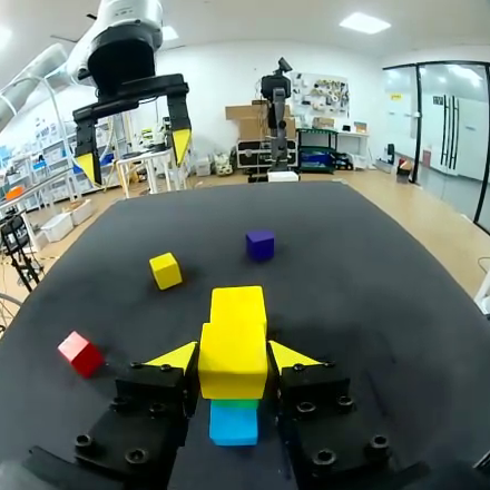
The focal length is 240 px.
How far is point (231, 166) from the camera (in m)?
3.624
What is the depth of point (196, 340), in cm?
21.6
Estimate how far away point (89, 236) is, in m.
0.435
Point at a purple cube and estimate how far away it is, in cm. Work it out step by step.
Position in the image: (260, 244)
Opposite edges: (246, 246), (274, 246)
Size in the image = 274 - 246 = 28 px
Actual size: about 3.8 cm
Distance = focal length * actual size / size in the image = 240 * 3.8 / 28 = 32.6 cm
